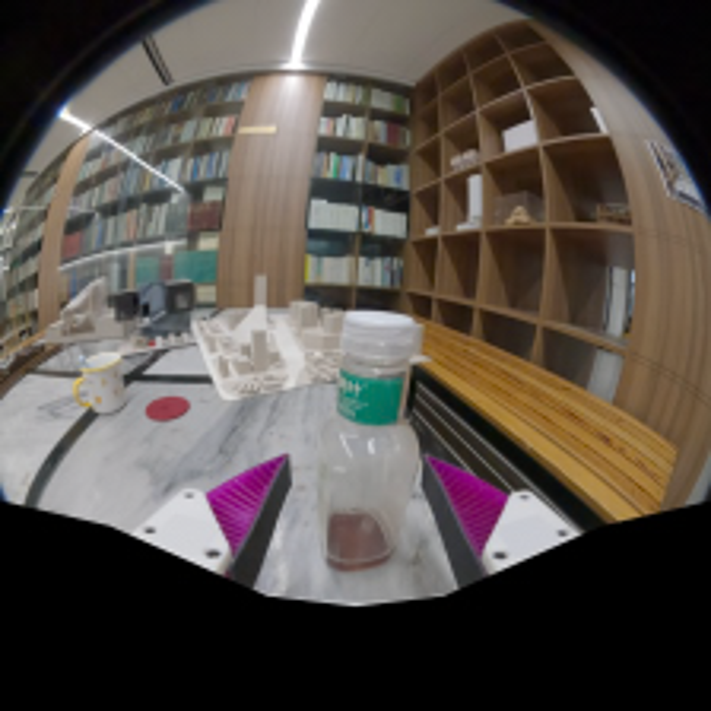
Question: Distance of pixel (x=163, y=379) from the lens? Answer in cm.
Answer: Somewhere near 51 cm.

Question: Pixel (x=334, y=144) to pixel (x=150, y=242), how far? Answer in cm.
Answer: Best guess: 198 cm.

Question: closer to camera: pixel (x=293, y=249) or pixel (x=566, y=477)?
Answer: That's pixel (x=566, y=477).

Question: How much extra distance from the camera does pixel (x=334, y=144) have compared with pixel (x=277, y=560)? Answer in cm.
Answer: 193 cm more distance.

